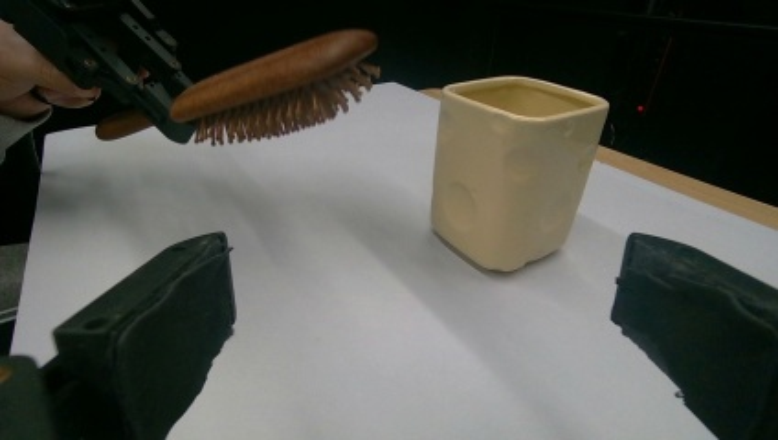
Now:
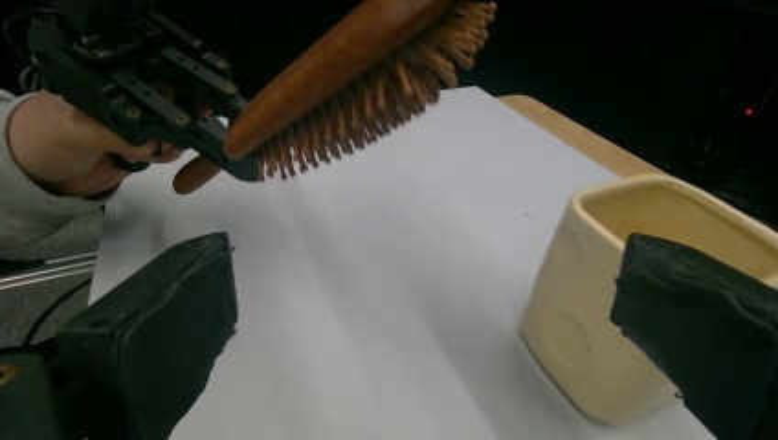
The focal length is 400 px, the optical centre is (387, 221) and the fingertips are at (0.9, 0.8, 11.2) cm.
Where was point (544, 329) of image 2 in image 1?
[443, 205]
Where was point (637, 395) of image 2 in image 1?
[519, 233]
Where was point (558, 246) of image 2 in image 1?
[444, 130]
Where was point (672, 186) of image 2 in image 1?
[524, 82]
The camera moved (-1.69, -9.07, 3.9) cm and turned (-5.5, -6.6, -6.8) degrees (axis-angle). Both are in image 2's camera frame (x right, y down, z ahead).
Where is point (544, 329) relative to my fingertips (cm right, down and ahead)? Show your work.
Match in image 1: (443, 205)
Lens distortion: small
With the camera's turn undone = (443, 205) rotated by (5.5, 6.6, 6.8) degrees = (495, 175)
Disparity in y = 175 − 329 = -154 px
Pixels from centre = 175 − 221 = -46 px
Depth = (focal length × move down − pixels from centre × move ahead) ÷ disparity = (400 × (-9.07) − (-46) × 3.9) ÷ (-154) = (-3628 − (-179.4)) ÷ (-154) = -3448.6 ÷ (-154) = 22.4 cm
Right of the camera = (x − centre x) × depth ÷ focal length = (544 − 387) × 22.4 ÷ 400 = 8.8 cm
Down from the camera = (y − centre y) × depth ÷ focal length = (329 − 221) × 22.4 ÷ 400 = 6.0 cm
From the fingertips = (right, down, depth) − fingertips = (8.8, 6.0, 22.4) − (0.9, 0.8, 11.2) = (7.9, 5.2, 11.2) cm
Would closing now pinch that exact spot? no
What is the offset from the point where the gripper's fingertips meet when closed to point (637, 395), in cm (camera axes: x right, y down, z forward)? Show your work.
Match in image 1: (519, 233)
Lens distortion: small
With the camera's turn undone = (519, 233) rotated by (5.5, 6.6, 6.8) degrees = (572, 213)
Disparity in y = 213 − 395 = -182 px
Pixels from centre = 213 − 221 = -8 px
Depth = (focal length × move down − pixels from centre × move ahead) ÷ disparity = (400 × (-9.07) − (-8) × 3.9) ÷ (-182) = (-3628 − (-31.2)) ÷ (-182) = -3596.8 ÷ (-182) = 19.8 cm
Right of the camera ≈ 12.5 cm
Down from the camera ≈ 8.7 cm
From the fingertips = (right, down, depth) − fingertips = (12.5, 8.7, 19.8) − (0.9, 0.8, 11.2) = (11.6, 7.9, 8.6) cm
Would closing now pinch that exact spot? no
